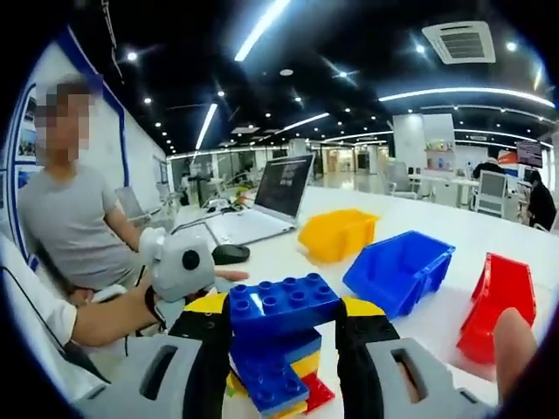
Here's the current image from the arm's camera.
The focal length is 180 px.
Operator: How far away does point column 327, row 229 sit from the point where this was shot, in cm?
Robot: It's 46.5 cm away.
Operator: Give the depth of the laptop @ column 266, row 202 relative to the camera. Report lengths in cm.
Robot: It's 75.9 cm away.
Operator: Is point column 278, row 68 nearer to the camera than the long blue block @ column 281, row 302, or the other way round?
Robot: Closer: the long blue block @ column 281, row 302
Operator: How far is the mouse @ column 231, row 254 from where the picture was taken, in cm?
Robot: Around 40.4 cm.
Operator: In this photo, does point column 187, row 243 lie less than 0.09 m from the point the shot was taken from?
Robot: No.
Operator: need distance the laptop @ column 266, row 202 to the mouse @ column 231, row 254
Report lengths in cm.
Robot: ~38.2 cm
